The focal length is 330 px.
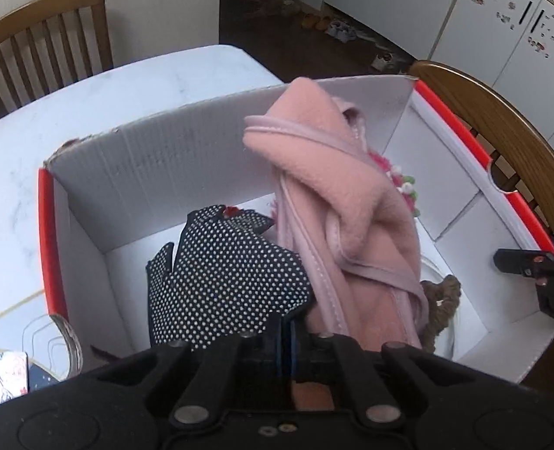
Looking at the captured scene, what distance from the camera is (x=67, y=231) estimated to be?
0.150m

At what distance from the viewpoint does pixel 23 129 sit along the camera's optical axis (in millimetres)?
304

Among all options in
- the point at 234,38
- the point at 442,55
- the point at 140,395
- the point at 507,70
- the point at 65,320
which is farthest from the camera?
the point at 234,38

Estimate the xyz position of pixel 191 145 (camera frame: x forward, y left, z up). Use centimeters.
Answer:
(19.7, 5.4, 5.1)

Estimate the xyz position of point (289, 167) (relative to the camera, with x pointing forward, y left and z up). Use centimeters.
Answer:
(13.9, -0.5, 2.5)

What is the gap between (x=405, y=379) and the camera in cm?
7.2

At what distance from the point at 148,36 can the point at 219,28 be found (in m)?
1.305

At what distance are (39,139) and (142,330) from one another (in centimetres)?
27.0

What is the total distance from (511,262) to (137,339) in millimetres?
267

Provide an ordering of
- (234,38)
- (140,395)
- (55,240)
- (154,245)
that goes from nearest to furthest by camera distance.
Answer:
(140,395), (55,240), (154,245), (234,38)

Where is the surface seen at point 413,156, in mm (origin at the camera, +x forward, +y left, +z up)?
(260, -117, 61)

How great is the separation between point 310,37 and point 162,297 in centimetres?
229.3

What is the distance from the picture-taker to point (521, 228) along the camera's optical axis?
17.4 cm

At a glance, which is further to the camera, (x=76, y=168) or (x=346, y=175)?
(x=76, y=168)

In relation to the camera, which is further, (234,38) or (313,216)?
(234,38)

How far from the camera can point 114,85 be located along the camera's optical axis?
35.1cm

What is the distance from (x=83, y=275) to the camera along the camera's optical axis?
0.527ft

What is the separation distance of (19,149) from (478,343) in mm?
511

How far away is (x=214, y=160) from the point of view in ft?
0.710

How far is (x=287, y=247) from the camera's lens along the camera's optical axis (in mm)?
152

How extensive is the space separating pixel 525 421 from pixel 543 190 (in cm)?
48.7

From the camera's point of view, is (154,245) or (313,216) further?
(154,245)

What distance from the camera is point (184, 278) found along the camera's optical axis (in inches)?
6.53
